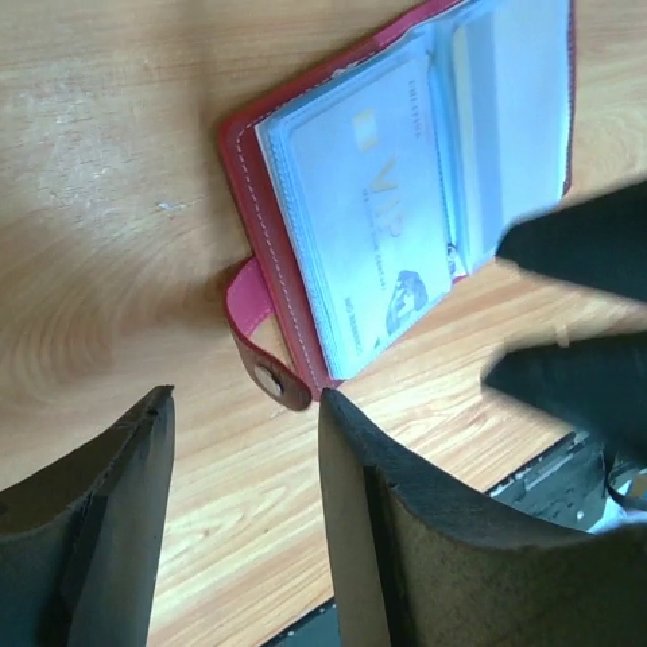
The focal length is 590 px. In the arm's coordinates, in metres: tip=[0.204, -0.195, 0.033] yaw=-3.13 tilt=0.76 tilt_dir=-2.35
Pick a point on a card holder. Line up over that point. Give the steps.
Card holder: pixel (495, 43)
Spot straight below the gripper: (185, 353)
Error right in the picture ≈ 0.110 m
Error up in the picture ≈ 0.090 m
Picture right, in the arm's axes = (cos(yaw), sin(yaw)) = (cos(-3.13), sin(-3.13)) = (-1.000, -0.012)
Picture up, in the arm's axes = (-sin(yaw), cos(yaw)) = (0.012, -1.000)
Move = error right · picture right + error up · picture up = 0.110 · (-1.000, -0.012) + 0.090 · (0.012, -1.000) = (-0.109, -0.091) m
New position = tip + move = (0.204, -0.195) + (-0.109, -0.091) = (0.095, -0.286) m
Length of the move = √((-0.109)² + (-0.091)²) = 0.142 m
Already lined up (within 0.02 m)? 0.142 ≥ 0.02, so no
